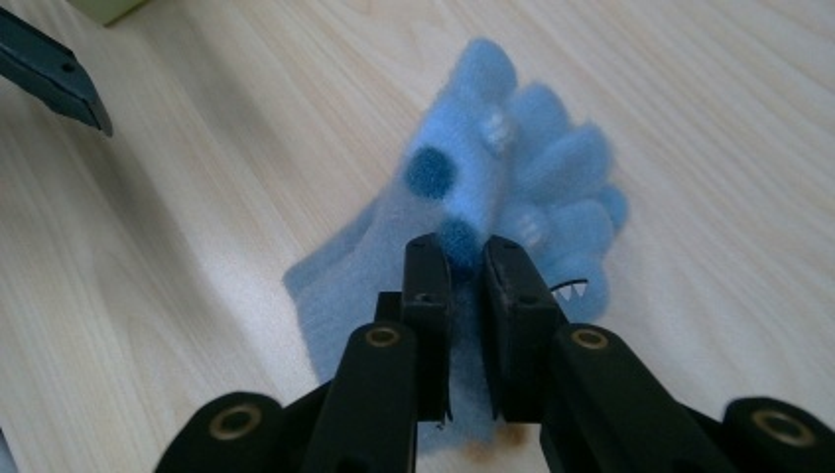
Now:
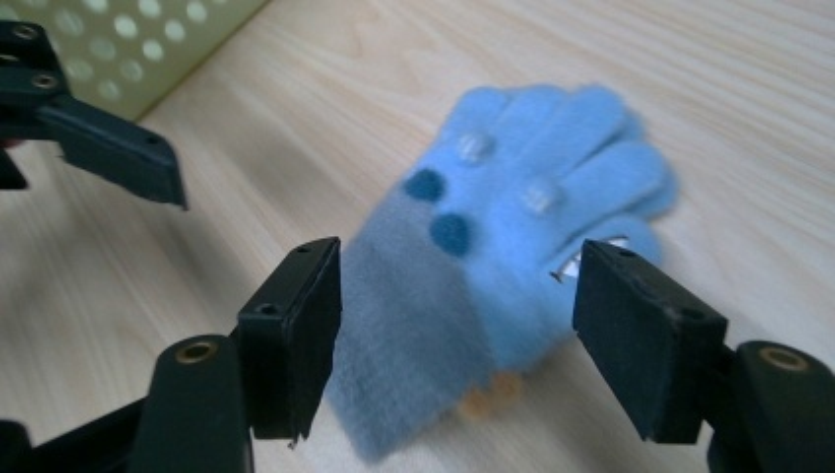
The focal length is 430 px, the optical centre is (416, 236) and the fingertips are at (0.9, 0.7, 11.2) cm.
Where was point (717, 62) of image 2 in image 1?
[684, 110]
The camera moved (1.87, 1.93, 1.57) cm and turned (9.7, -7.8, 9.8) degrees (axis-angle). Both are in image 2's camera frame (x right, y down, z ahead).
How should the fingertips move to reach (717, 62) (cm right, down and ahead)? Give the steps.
Match in image 1: (684, 110)
Lens distortion: small
With the camera's turn undone = (684, 110) rotated by (-9.7, 7.8, -9.8) degrees = (736, 127)
Parallax in y = 127 - 62 = 65 px
Pixels from centre = 127 - 236 = -109 px
Depth = (focal length * move down - pixels from centre * move ahead) / parallax = (430 * 1.93 - (-109) * 1.57) / 65 = (829.9 - (-171.13)) / 65 = 1001.03 / 65 = 15.4 cm
Right of the camera = (x - centre x) * depth / focal length = (717 - 416) * 15.4 / 430 = 10.8 cm
Down from the camera = (y - centre y) * depth / focal length = (62 - 236) * 15.4 / 430 = -6.2 cm
Offset = (right, down, depth) - fingertips = (10.8, -6.2, 15.4) - (0.9, 0.7, 11.2) = (9.9, -6.9, 4.2) cm
Would the fingertips close on that exact spot? no
